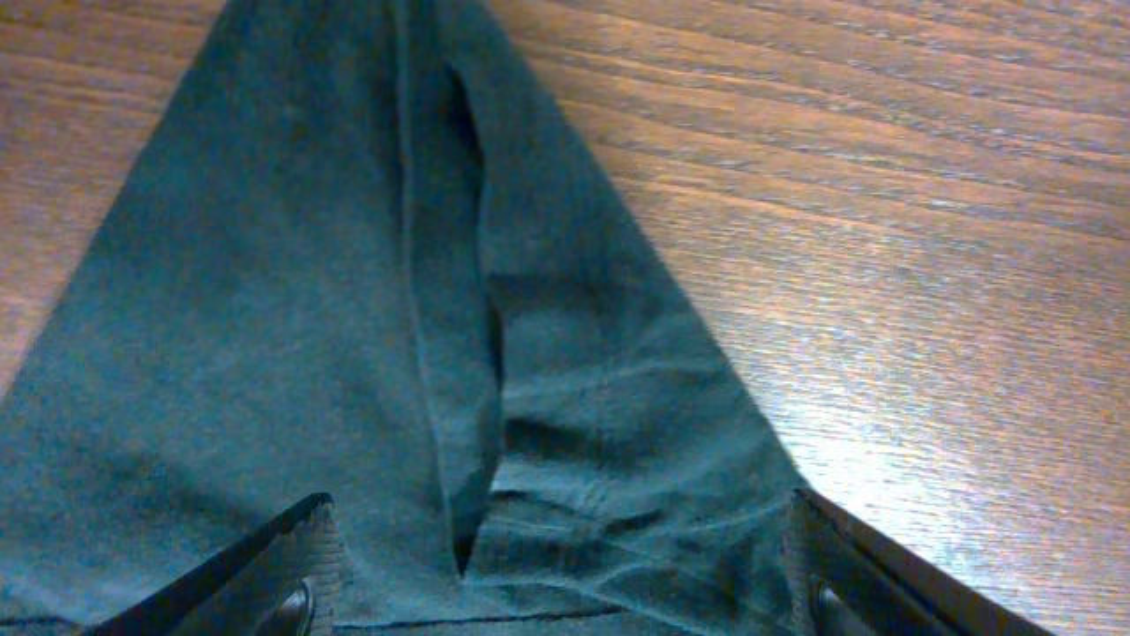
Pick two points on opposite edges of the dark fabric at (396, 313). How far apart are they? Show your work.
Physical span ≈ 15.2 cm
Edge pixels: (60, 304), (701, 323)
Span in pixels = √((701 − 60)² + (323 − 304)²) = 641 px
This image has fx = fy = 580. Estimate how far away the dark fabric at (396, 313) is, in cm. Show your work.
Distance from the camera = focal length × physical span ÷ span in pixels = 580 × 15.2 ÷ 641 = 13.8 cm
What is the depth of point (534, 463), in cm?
14.0
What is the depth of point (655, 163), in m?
0.13
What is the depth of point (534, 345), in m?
0.13
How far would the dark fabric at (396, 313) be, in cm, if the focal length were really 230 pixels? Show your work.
Distance from the camera = focal length × physical span ÷ span in pixels = 230 × 15.2 ÷ 641 = 5.5 cm
